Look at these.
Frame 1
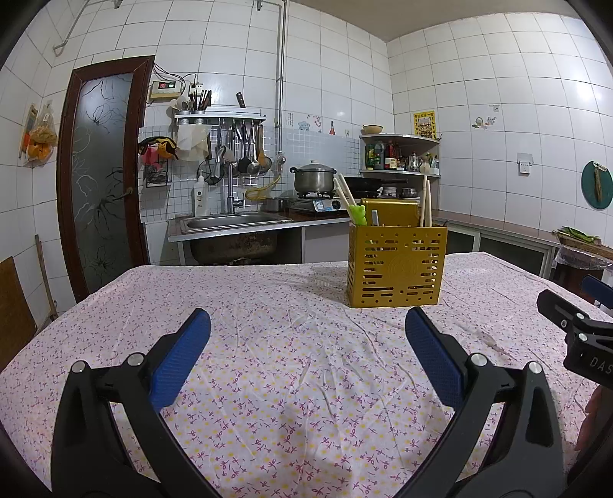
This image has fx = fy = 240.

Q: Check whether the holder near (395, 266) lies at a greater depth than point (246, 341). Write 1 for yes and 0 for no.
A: 1
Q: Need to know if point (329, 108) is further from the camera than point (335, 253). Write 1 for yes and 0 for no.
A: 1
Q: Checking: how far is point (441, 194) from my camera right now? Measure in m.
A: Point (441, 194) sits about 1.859 m away.
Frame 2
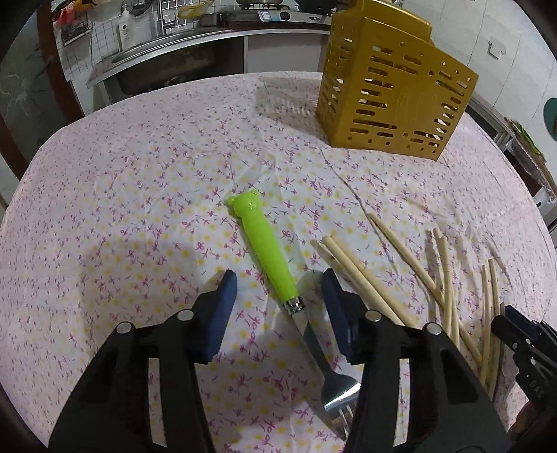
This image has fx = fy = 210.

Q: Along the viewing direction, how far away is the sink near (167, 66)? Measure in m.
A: Roughly 0.571 m from the viewpoint.
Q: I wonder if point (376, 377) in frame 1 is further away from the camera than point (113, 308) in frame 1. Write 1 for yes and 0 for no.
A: 0
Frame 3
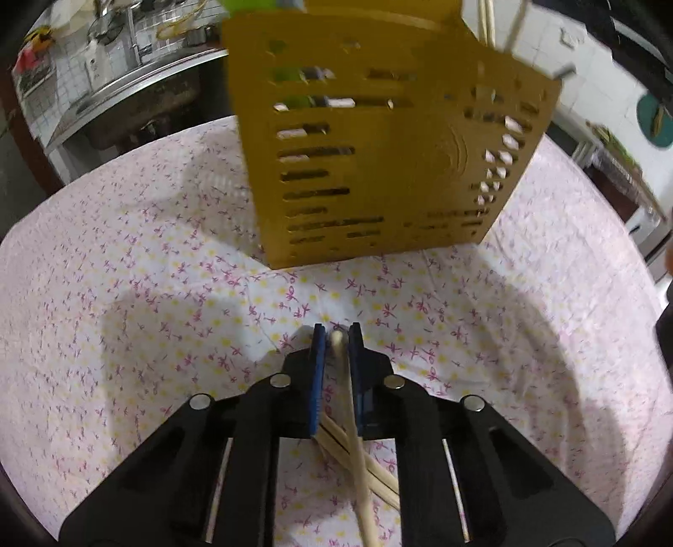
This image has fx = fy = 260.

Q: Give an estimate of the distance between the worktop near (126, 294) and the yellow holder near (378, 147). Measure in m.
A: ~0.179 m
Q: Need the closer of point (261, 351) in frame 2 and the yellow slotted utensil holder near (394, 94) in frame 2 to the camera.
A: Pretty sure it's point (261, 351) in frame 2.
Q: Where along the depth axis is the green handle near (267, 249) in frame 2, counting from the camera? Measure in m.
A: It's about 0.126 m away.
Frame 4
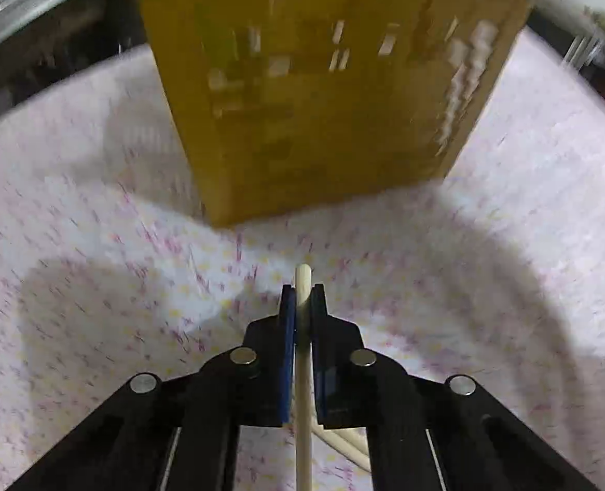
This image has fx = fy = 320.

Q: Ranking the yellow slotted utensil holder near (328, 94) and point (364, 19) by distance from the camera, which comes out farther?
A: The yellow slotted utensil holder near (328, 94) lies farther out.
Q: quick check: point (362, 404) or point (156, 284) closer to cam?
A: Point (362, 404) is closer to the camera.
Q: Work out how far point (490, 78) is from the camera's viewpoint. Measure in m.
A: It's 0.118 m away.
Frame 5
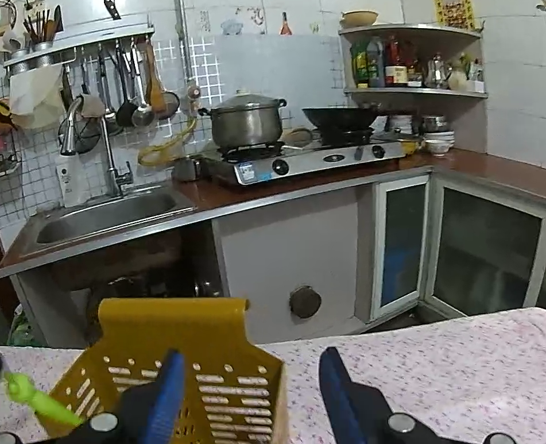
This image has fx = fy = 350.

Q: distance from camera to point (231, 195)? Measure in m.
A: It's about 1.043 m away.
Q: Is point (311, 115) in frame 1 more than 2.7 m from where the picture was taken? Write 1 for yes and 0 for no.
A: 0
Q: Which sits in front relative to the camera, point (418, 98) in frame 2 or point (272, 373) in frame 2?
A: Point (272, 373) in frame 2 is in front.
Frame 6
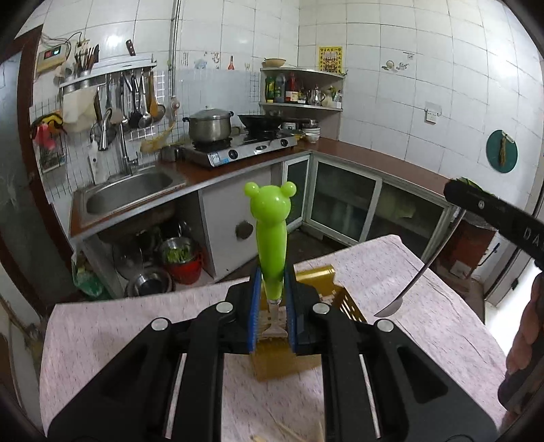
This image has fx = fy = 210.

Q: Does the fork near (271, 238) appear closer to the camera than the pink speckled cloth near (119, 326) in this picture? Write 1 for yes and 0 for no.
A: 1
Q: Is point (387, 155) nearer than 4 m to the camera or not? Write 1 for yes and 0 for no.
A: 1
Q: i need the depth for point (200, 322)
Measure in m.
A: Around 0.065 m.
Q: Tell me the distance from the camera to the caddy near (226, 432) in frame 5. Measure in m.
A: Roughly 0.234 m from the viewpoint.
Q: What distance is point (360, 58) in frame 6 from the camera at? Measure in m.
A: Roughly 1.317 m from the viewpoint.
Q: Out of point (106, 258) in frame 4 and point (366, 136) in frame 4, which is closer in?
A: Point (366, 136) in frame 4 is closer.
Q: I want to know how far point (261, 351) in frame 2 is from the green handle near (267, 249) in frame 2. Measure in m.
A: ~0.059 m
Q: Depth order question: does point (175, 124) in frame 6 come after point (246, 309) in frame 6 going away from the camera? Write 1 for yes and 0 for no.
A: 1
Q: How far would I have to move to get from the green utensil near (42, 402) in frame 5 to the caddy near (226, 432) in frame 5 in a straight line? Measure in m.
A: approx 0.141 m
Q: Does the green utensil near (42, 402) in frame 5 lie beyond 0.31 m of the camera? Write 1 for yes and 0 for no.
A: 0
